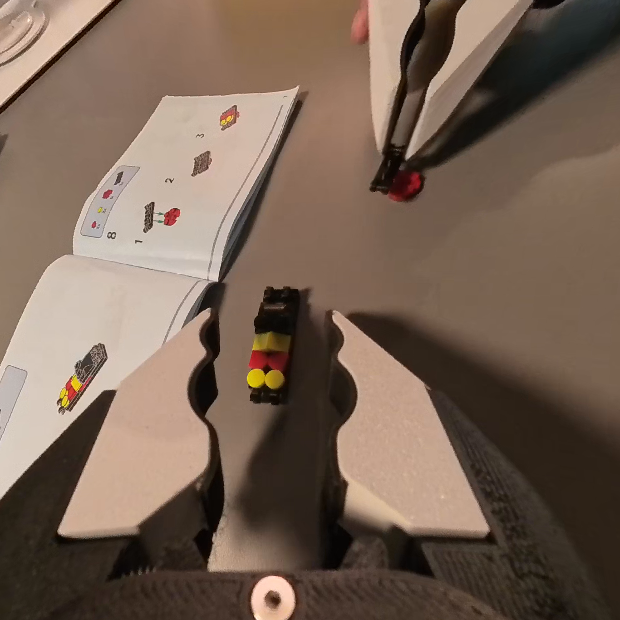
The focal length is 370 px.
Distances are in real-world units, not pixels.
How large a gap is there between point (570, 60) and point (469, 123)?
0.191ft

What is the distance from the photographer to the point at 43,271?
0.21 m

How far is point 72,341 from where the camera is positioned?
0.17 m

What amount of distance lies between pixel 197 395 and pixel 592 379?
137mm

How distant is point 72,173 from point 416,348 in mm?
258

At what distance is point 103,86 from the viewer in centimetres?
29.7

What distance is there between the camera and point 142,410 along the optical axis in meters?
0.08

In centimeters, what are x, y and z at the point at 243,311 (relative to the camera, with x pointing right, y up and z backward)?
(-3.3, -0.2, -17.7)

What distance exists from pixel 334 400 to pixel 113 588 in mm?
77

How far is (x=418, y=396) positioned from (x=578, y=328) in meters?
0.09

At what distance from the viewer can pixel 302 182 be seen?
208 mm

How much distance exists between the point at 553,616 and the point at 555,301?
127mm

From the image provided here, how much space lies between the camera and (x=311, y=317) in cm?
16.9

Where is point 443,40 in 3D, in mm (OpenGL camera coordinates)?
(74, 151, -237)

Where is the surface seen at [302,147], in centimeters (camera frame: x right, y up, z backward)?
(-0.6, 9.0, -22.1)

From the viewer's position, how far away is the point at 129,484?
0.207 feet

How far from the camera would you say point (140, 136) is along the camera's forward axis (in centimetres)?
25.1

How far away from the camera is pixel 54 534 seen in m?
0.05
